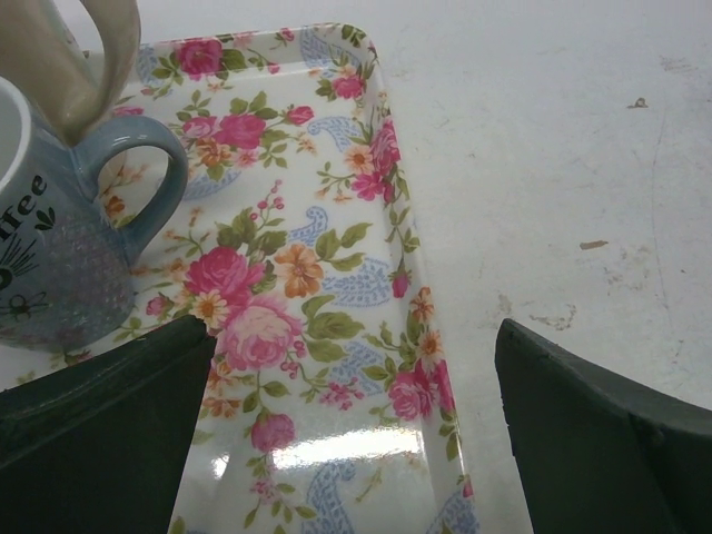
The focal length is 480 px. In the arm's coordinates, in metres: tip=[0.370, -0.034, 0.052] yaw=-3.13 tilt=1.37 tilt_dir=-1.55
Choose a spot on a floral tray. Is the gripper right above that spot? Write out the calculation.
Floral tray: pixel (283, 256)
Where the gripper would land: (353, 367)
Offset right in the image ≈ -0.031 m
Offset up in the image ≈ 0.048 m
Image right, in the arm's axes = (cos(yaw), sin(yaw)) = (cos(-3.13), sin(-3.13)) = (-1.000, -0.012)
Image up, in the arm's axes = (-sin(yaw), cos(yaw)) = (0.012, -1.000)
Move = offset right × image right + offset up × image up = -0.031 × (-1.000, -0.012) + 0.048 × (0.012, -1.000) = (0.032, -0.048) m
New position = tip + move = (0.370, -0.034) + (0.032, -0.048) = (0.402, -0.082) m
Distance to move = √(0.032² + (-0.048)²) = 0.058 m
Lined up (within 0.02 m)? 0.058 ≥ 0.02, so no
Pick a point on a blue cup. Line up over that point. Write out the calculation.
Blue cup: pixel (15, 258)
Where the gripper would land: (353, 367)
Offset right in the image ≈ -0.088 m
Offset up in the image ≈ 0.007 m
Image right, in the arm's axes = (cos(yaw), sin(yaw)) = (cos(-3.13), sin(-3.13)) = (-1.000, -0.012)
Image up, in the arm's axes = (-sin(yaw), cos(yaw)) = (0.012, -1.000)
Move = offset right × image right + offset up × image up = -0.088 × (-1.000, -0.012) + 0.007 × (0.012, -1.000) = (0.088, -0.006) m
New position = tip + move = (0.370, -0.034) + (0.088, -0.006) = (0.458, -0.040) m
Distance to move = √(0.088² + (-0.006)²) = 0.088 m
Lined up already (within 0.02 m)? 0.088 ≥ 0.02, so no
